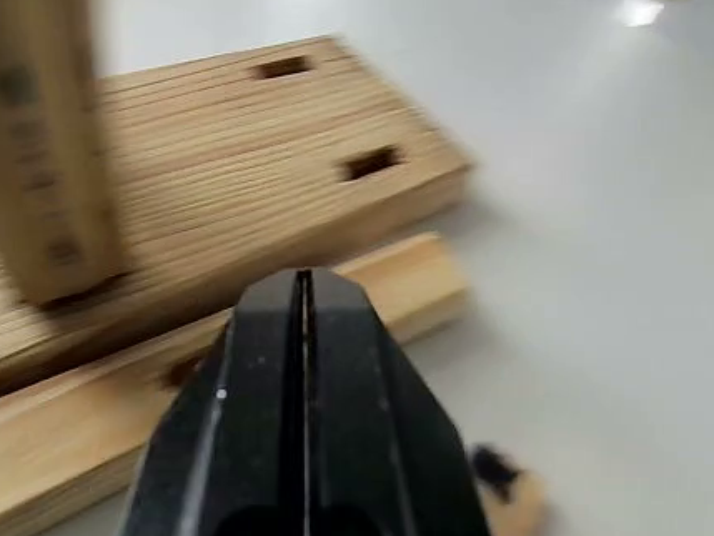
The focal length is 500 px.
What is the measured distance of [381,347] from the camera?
7.2 cm

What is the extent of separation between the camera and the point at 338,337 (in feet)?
0.238

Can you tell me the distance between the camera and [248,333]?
7.3cm

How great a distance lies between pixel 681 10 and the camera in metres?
0.510

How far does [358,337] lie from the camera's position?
73 mm

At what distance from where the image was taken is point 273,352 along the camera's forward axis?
0.231ft

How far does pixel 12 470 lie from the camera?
0.120 m

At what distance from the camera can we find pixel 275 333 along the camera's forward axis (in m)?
0.074

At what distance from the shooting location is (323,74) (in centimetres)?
26.3
